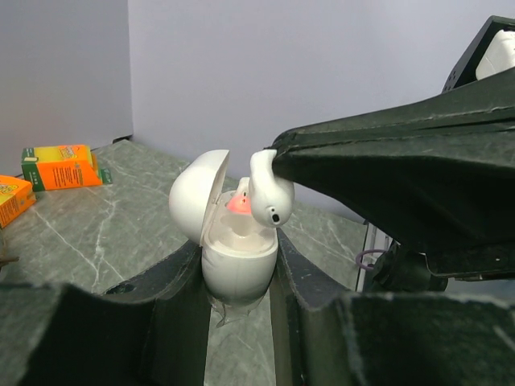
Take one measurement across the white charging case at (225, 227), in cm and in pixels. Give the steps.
Physical span: about 4.9 cm
Opposite edges: (192, 162), (261, 296)
Span in pixels = sqrt((261 - 192)^2 + (296 - 162)^2) = 151 px
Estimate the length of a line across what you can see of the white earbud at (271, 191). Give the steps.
Physical span: about 2.4 cm
Opposite edges: (271, 149), (271, 227)
Span in pixels = 227 - 149 = 78 px
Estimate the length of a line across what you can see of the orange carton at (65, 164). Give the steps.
Physical span: about 9.2 cm
Opposite edges: (64, 145), (67, 187)
Span in pixels = sqrt((67 - 64)^2 + (187 - 145)^2) = 42 px
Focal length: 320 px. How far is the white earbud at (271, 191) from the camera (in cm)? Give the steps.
Distance = focal length * physical span / span in pixels = 320 * 2.4 / 78 = 9.8 cm
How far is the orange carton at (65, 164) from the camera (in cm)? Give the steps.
Distance = focal length * physical span / span in pixels = 320 * 9.2 / 42 = 70.1 cm
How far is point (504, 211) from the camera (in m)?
0.099
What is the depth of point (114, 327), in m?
0.047
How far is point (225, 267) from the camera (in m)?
0.092
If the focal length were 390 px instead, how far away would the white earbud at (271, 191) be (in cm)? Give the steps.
Distance = focal length * physical span / span in pixels = 390 * 2.4 / 78 = 12.0 cm
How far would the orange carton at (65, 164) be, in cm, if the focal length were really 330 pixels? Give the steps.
Distance = focal length * physical span / span in pixels = 330 * 9.2 / 42 = 72.3 cm
